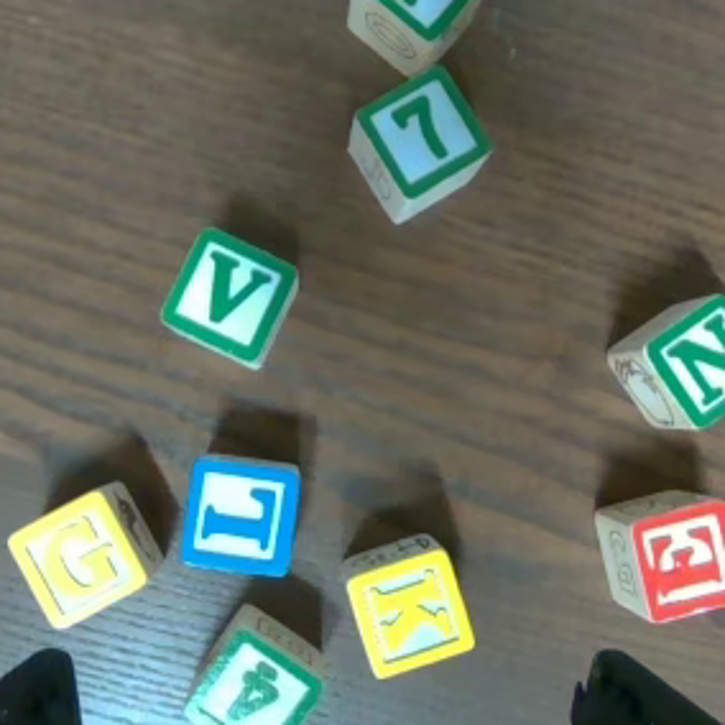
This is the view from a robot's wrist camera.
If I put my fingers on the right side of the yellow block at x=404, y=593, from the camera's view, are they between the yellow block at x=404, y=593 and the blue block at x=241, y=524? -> no
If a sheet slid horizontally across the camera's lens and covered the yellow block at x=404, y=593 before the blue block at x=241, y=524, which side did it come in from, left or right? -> right
